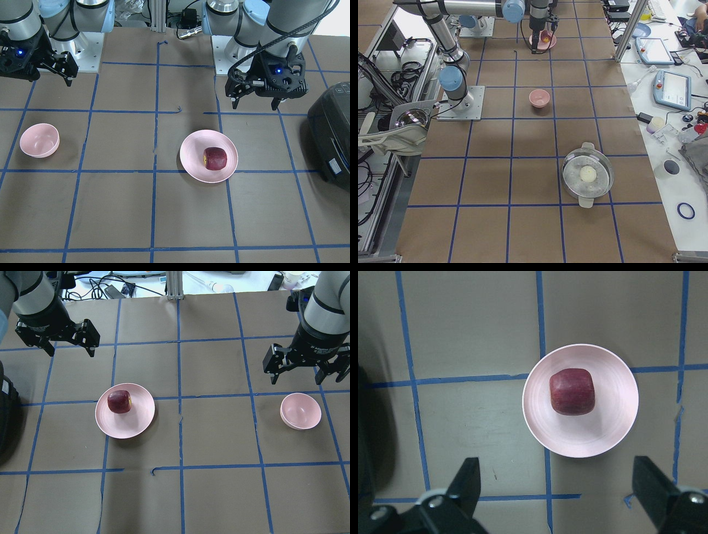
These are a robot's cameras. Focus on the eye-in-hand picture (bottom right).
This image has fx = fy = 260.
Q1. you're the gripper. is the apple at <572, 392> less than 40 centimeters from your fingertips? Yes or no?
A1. yes

